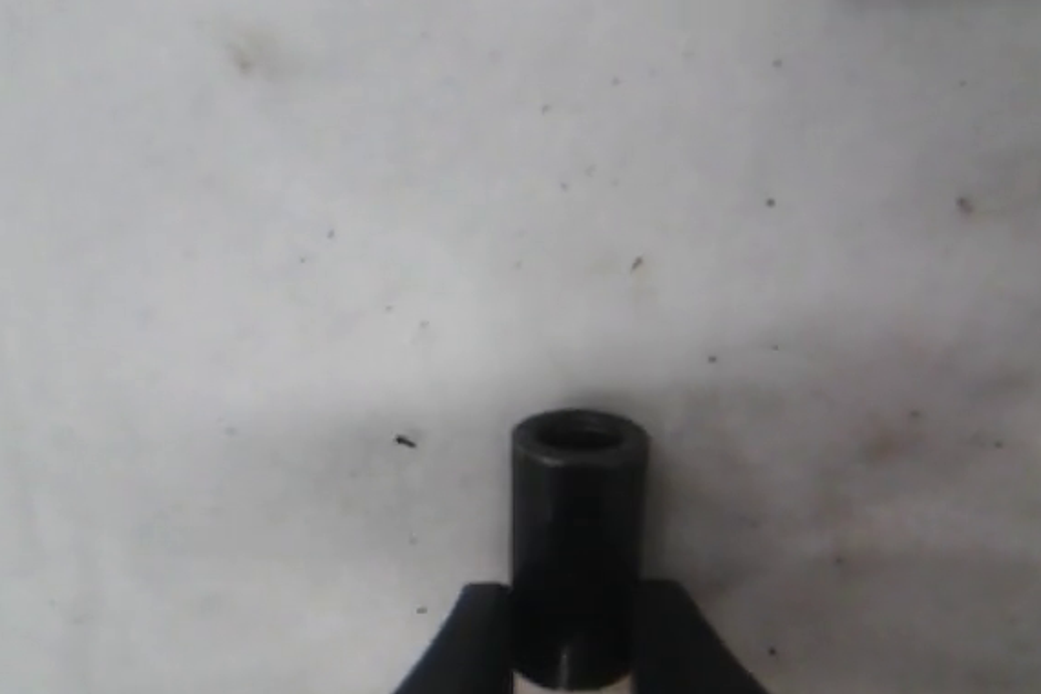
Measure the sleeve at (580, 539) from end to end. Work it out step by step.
Real size ≈ 3.6 cm
Edges: (580, 410), (580, 689)
Apparent size = 689 - 410 = 279 px
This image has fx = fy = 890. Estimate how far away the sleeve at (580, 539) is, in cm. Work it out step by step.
Depth = focal length × real size / apparent size = 890 × 3.6 / 279 = 11.5 cm
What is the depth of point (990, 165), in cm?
11.0
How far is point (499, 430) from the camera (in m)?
0.129
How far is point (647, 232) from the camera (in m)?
0.118
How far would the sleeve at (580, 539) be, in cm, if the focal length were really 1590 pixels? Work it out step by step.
Depth = focal length × real size / apparent size = 1590 × 3.6 / 279 = 20.5 cm
